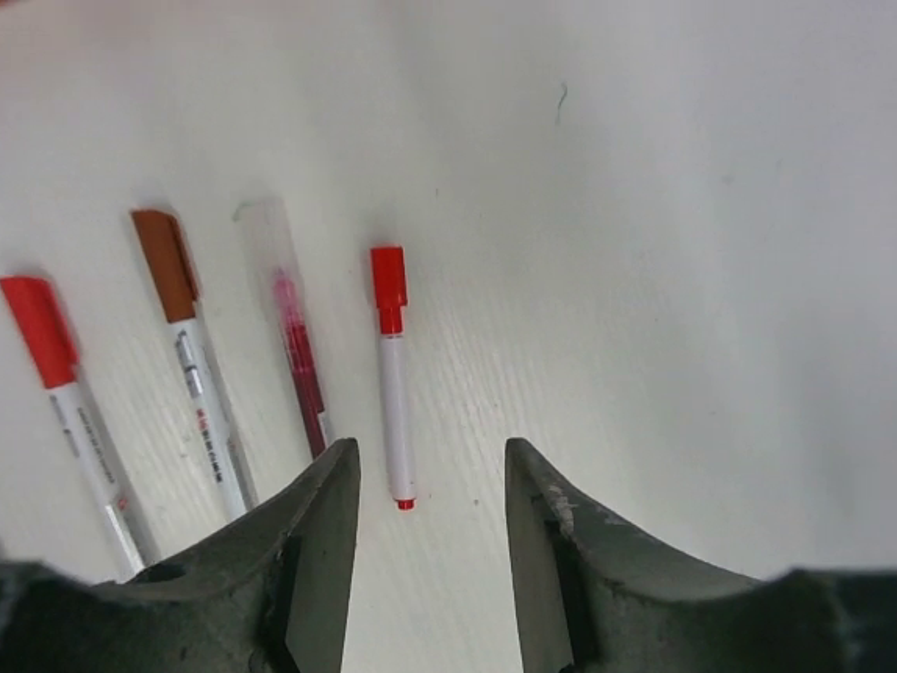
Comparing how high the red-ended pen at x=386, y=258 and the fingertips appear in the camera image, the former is higher.
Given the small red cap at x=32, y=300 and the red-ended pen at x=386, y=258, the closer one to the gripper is the red-ended pen.
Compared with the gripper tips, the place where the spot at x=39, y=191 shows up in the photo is higher.
